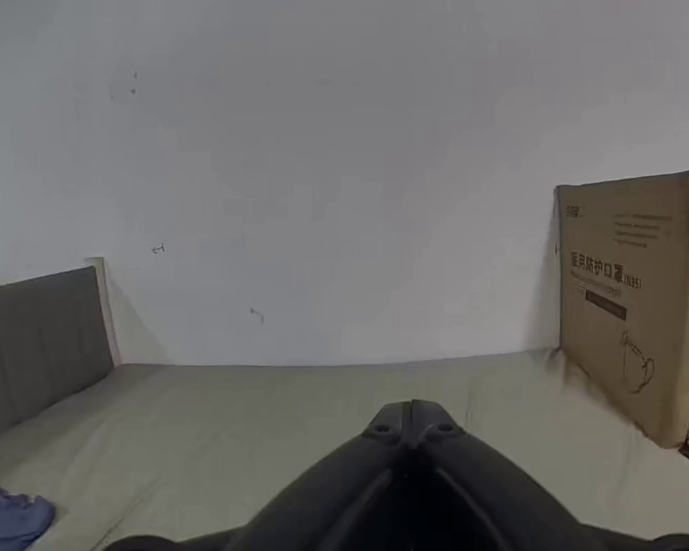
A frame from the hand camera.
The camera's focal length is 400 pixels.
**Is the point at (x=184, y=277) at less than 60 centimetres from the camera? (yes/no)**
no

**Is the point at (x=675, y=370) at less than 30 centimetres from the camera? (yes/no)**
no

**Is the point at (x=290, y=363) at less than 83 centimetres from the camera? (yes/no)**
no

**Is the point at (x=464, y=313) at less than 70 centimetres from the camera? (yes/no)**
no

